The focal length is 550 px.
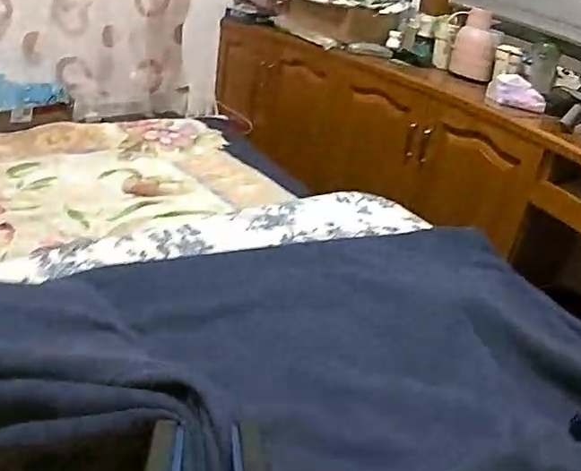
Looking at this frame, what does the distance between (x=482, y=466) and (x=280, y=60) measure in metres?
1.918

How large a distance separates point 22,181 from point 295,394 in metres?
1.032

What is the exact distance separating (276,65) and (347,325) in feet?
5.995

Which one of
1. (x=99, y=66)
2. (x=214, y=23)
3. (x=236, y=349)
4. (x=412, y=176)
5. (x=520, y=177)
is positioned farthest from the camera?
(x=214, y=23)

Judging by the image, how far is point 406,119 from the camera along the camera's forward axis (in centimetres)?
159.9

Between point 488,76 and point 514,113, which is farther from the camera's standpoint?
point 488,76

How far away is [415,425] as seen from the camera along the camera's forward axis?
11.06 inches

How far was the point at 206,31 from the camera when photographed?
7.311 ft

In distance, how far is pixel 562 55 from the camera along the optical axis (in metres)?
1.623

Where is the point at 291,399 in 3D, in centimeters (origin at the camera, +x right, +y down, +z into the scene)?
(0.2, 8.7, 28.7)

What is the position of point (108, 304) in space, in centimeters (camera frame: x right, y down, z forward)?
(-11.3, 4.2, 32.9)

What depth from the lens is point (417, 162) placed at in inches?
62.73

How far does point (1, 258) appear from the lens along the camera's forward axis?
0.827m

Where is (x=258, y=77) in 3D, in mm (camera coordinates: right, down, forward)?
(-114, -633, 2145)

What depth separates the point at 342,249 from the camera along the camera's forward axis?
0.433m

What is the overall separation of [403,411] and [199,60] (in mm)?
2200

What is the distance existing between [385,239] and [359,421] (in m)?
0.210

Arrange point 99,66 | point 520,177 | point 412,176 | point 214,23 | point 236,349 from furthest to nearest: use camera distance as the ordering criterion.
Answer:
1. point 214,23
2. point 99,66
3. point 412,176
4. point 520,177
5. point 236,349

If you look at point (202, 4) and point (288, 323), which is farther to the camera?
point (202, 4)

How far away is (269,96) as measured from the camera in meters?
2.109

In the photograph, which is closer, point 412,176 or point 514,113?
point 514,113

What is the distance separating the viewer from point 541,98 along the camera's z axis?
1.441 meters

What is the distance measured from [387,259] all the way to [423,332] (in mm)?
88
